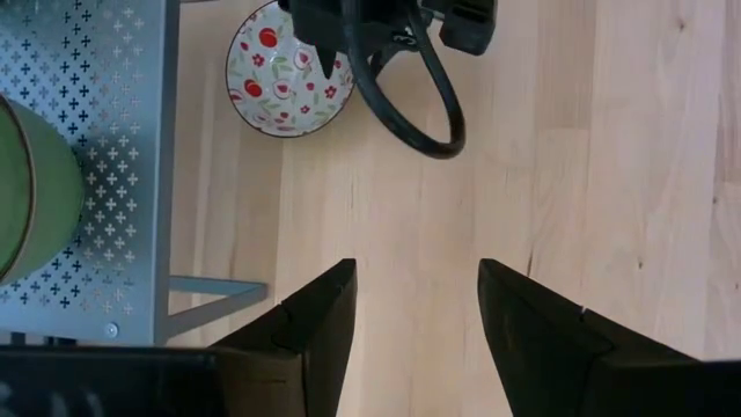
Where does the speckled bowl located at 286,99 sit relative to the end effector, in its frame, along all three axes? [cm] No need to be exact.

Move 10 cm left, 4 cm up and 29 cm forward.

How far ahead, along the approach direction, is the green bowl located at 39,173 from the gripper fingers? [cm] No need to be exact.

Still 10 cm.

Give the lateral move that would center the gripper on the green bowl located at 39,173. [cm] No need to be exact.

Should be 19 cm left.

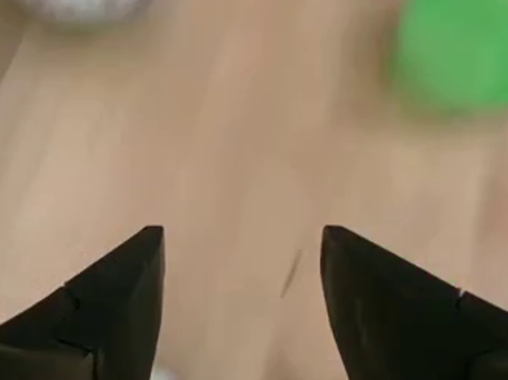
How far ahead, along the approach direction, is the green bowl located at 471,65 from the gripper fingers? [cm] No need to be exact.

Still 34 cm.

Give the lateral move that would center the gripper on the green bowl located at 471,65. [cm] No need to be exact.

Should be 24 cm right.

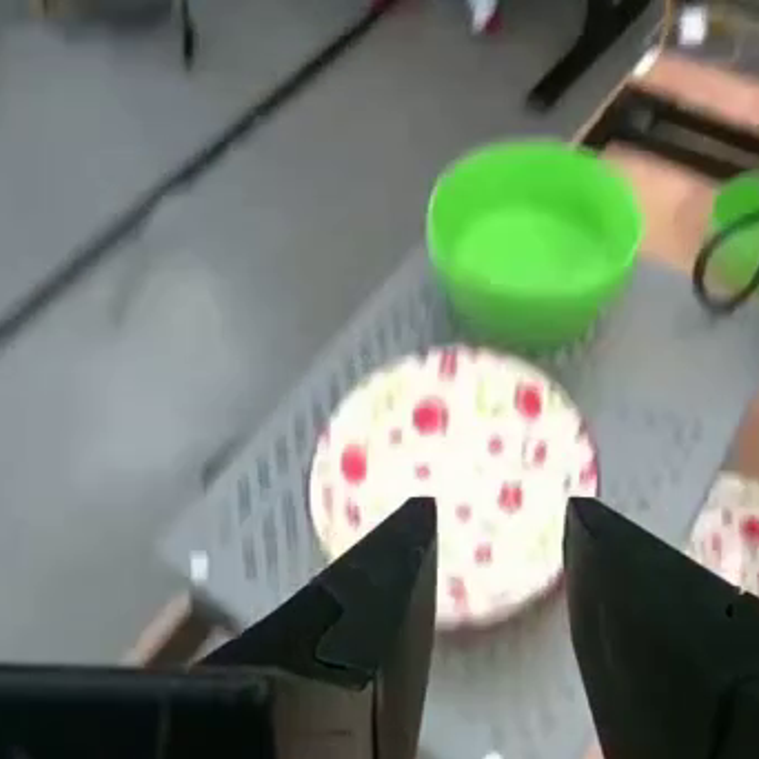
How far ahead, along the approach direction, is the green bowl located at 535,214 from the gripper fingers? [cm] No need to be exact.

Still 38 cm.

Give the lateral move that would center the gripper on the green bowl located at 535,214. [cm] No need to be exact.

Should be 6 cm right.

